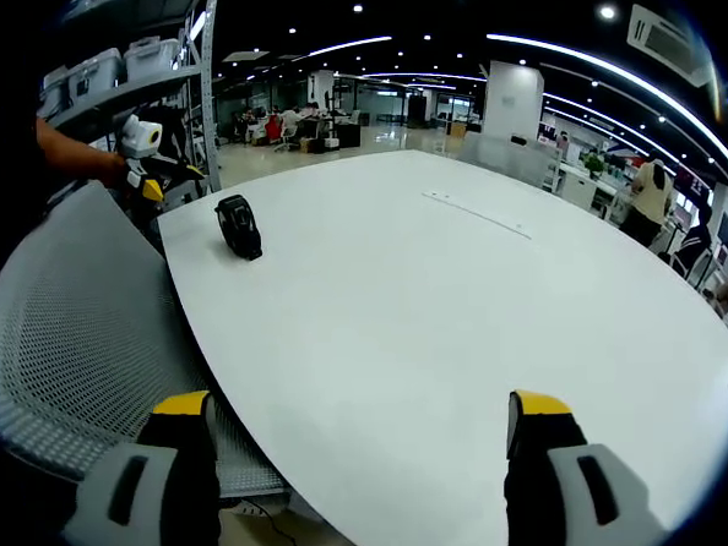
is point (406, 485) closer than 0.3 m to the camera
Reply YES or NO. YES.
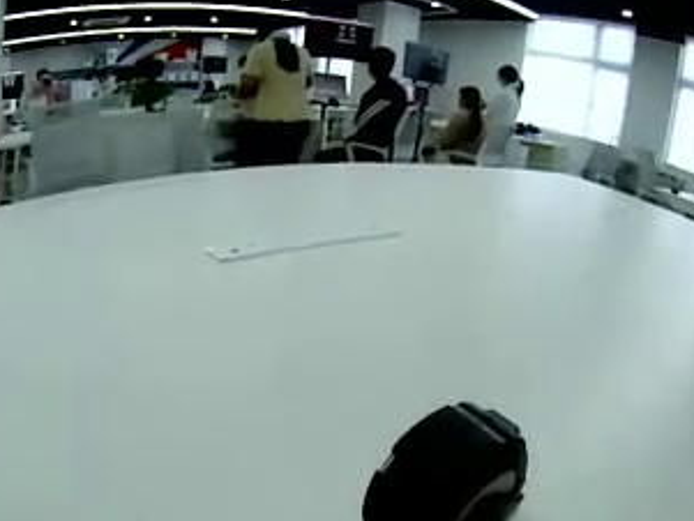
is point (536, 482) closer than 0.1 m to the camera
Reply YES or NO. NO.
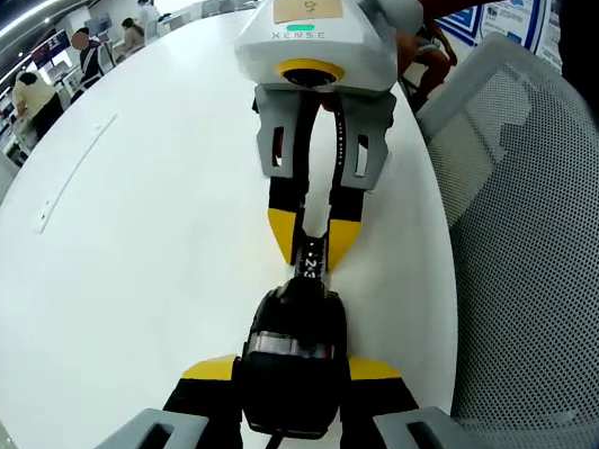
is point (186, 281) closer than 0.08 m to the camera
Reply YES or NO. NO.
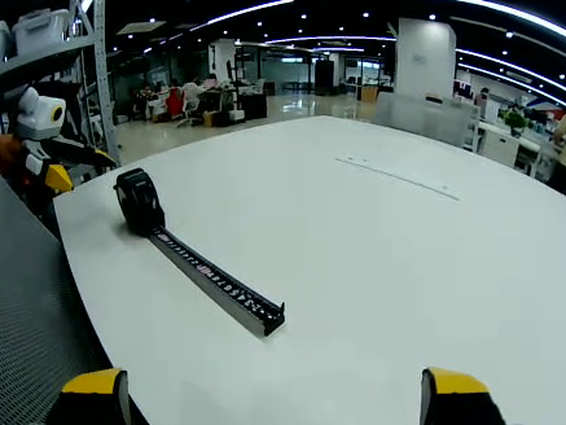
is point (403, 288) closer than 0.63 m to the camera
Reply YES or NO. YES.
